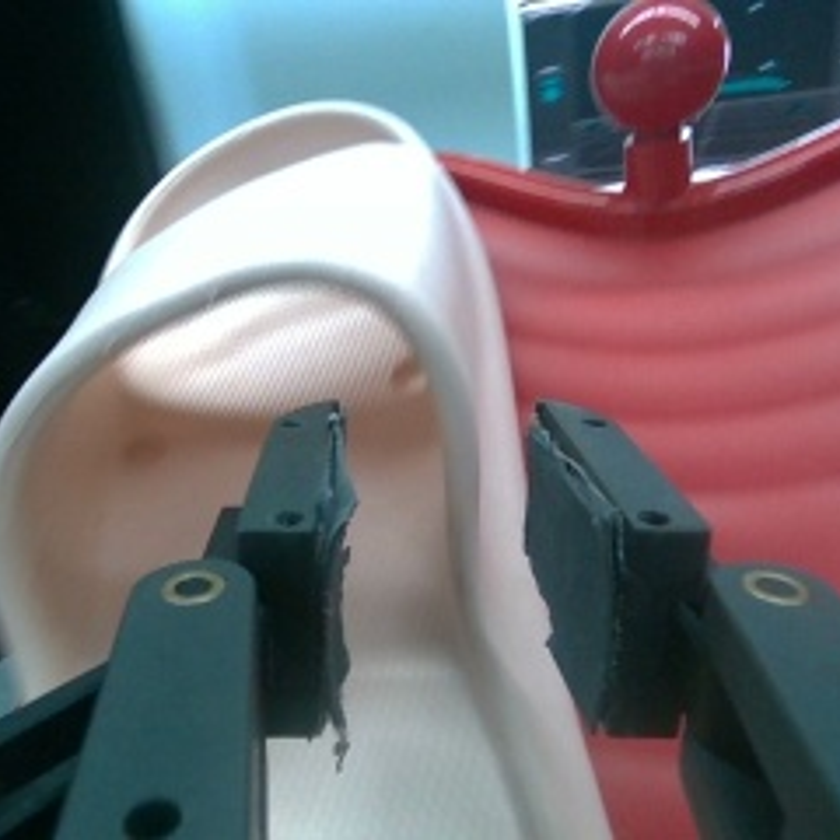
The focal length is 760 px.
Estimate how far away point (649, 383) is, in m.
0.181
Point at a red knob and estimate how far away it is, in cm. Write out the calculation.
Pixel: (659, 61)
Opposite edges: (593, 66), (726, 66)
Apparent span = 726 − 593 = 133 px
Actual span ≈ 3.1 cm
Depth = focal length × actual span ÷ apparent span = 760 × 3.1 ÷ 133 = 17.7 cm
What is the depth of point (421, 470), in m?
0.151
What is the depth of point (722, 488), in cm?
16.3
